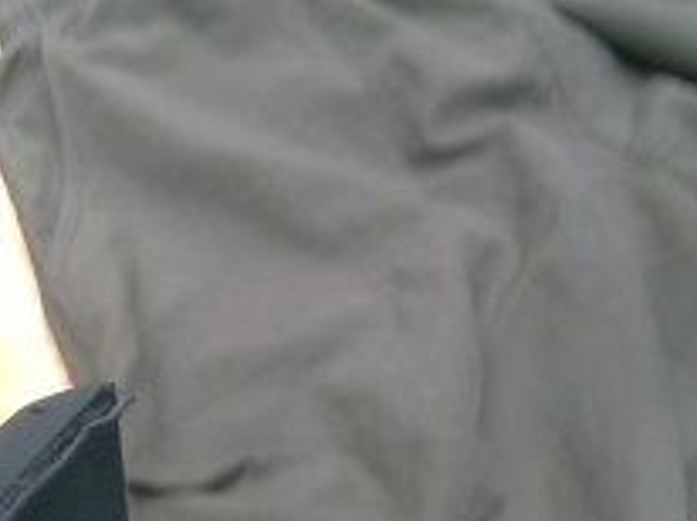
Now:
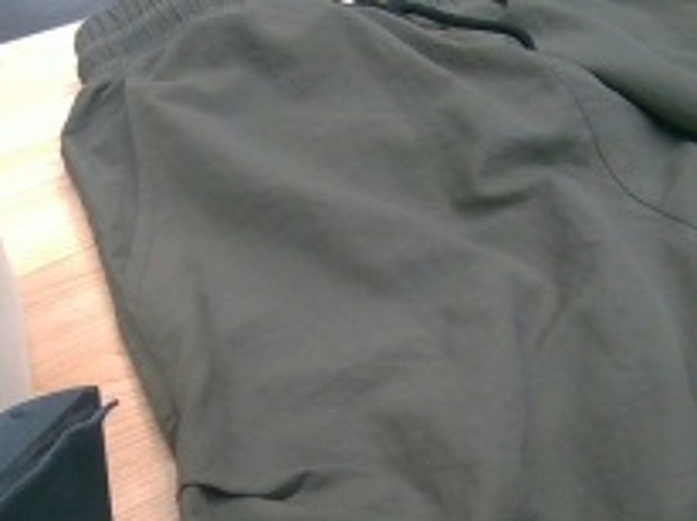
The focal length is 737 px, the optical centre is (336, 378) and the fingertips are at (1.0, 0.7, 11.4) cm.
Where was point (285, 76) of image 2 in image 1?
[217, 28]
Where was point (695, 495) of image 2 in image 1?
[668, 464]
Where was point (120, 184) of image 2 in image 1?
[43, 157]
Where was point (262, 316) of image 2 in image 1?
[198, 291]
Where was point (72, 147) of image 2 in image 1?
out of view
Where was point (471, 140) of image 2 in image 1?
[421, 87]
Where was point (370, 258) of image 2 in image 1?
[314, 222]
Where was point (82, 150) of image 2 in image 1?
[2, 123]
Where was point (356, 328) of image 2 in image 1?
[300, 298]
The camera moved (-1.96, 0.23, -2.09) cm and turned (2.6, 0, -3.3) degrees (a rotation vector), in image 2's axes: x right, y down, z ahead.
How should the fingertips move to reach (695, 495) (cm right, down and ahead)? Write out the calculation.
Same point in image 1: (668, 464)
Lens distortion: small
With the camera's turn undone = (668, 464) rotated by (-2.6, 0, 3.3) degrees = (664, 517)
Parallax in x = 664 - 695 = -31 px
Pixels from centre = 664 - 336 = 328 px
Depth = (focal length * move right - pixels from centre * move ahead) / parallax = (737 * (-1.96) - 328 * (-2.09)) / (-31) = (-1444.52 - (-685.52)) / (-31) = -759 / (-31) = 24.5 cm
Right of the camera = (x - centre x) * depth / focal length = (695 - 336) * 24.5 / 737 = 11.9 cm
Down from the camera = (y - centre y) * depth / focal length = (495 - 378) * 24.5 / 737 = 3.9 cm
From the fingertips = (right, down, depth) - fingertips = (11.9, 3.9, 24.5) - (1.0, 0.7, 11.4) = (10.9, 3.2, 13.1) cm
Between the fingers? no
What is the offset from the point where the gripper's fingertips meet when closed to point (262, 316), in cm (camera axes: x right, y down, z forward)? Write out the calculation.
Same point in image 1: (198, 291)
Lens distortion: small
With the camera's turn undone = (198, 291) rotated by (-2.6, 0, 3.3) degrees = (203, 317)
Parallax in x = 203 - 262 = -59 px
Pixels from centre = 203 - 336 = -133 px
Depth = (focal length * move right - pixels from centre * move ahead) / parallax = (737 * (-1.96) - (-133) * (-2.09)) / (-59) = (-1444.52 - 277.97) / (-59) = -1722.49 / (-59) = 29.2 cm
Right of the camera = (x - centre x) * depth / focal length = (262 - 336) * 29.2 / 737 = -2.9 cm
Down from the camera = (y - centre y) * depth / focal length = (316 - 378) * 29.2 / 737 = -2.5 cm
From the fingertips = (right, down, depth) - fingertips = (-2.9, -2.5, 29.2) - (1.0, 0.7, 11.4) = (-3.9, -3.2, 17.8) cm
Between the fingers? no
